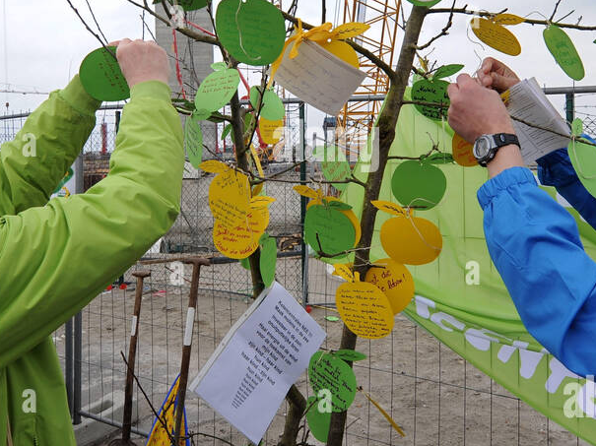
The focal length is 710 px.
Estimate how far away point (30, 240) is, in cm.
92.3
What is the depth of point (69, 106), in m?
1.367
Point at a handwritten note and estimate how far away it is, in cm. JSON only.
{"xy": [260, 361], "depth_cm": 113.7}
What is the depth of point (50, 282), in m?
0.915
